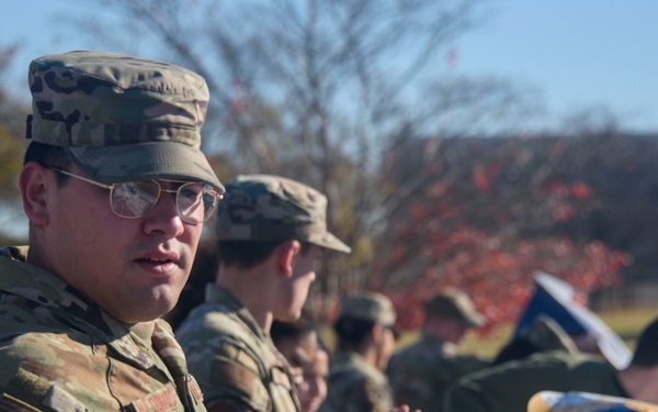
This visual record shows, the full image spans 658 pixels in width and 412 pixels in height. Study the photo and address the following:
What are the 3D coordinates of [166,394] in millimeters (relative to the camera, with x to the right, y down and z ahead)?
(-334, 387, 3591)

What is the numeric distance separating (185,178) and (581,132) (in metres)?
17.9

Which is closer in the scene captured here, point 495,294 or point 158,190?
point 158,190

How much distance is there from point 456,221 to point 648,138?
20.0 metres

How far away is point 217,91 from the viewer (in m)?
16.6

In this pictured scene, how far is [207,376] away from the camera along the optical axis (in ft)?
17.8

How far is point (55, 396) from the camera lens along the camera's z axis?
3.14 metres

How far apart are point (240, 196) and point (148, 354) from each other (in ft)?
8.94

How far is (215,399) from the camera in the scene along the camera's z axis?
17.5ft

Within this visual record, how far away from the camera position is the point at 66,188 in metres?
3.57

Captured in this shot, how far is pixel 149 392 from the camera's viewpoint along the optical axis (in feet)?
11.5

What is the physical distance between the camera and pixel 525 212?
18.9 metres

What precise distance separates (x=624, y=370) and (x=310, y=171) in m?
9.59

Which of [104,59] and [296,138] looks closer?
[104,59]

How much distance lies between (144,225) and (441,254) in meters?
13.9

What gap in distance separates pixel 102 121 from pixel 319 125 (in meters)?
13.2

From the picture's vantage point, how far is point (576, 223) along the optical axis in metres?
46.1

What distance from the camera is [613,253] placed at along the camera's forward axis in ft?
72.3

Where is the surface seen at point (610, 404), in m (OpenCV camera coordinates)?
(0.76, 0.54, 4.73)

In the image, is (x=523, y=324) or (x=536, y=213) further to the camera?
(x=536, y=213)

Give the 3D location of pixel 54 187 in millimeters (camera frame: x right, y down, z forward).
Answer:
(-565, -38, 3600)

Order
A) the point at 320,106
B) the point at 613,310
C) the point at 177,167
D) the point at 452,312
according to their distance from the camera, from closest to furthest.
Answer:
the point at 177,167 → the point at 452,312 → the point at 320,106 → the point at 613,310

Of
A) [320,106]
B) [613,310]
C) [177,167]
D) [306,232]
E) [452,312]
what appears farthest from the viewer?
[613,310]
